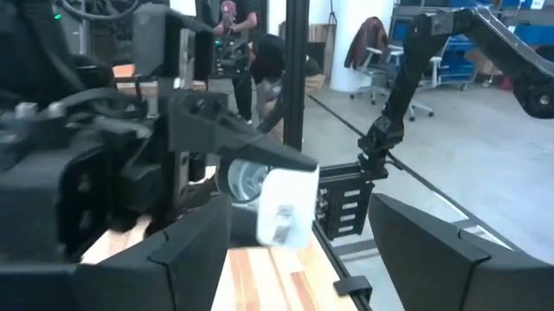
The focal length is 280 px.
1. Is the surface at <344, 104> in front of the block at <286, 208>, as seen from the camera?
nope
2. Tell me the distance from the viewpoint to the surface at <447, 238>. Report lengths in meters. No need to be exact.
about 0.07 meters
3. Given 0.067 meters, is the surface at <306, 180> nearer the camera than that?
nope
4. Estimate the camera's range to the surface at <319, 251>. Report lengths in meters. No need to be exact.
about 0.54 meters
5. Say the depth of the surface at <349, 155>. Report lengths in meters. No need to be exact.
about 2.99 meters
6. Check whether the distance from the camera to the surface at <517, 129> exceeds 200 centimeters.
yep
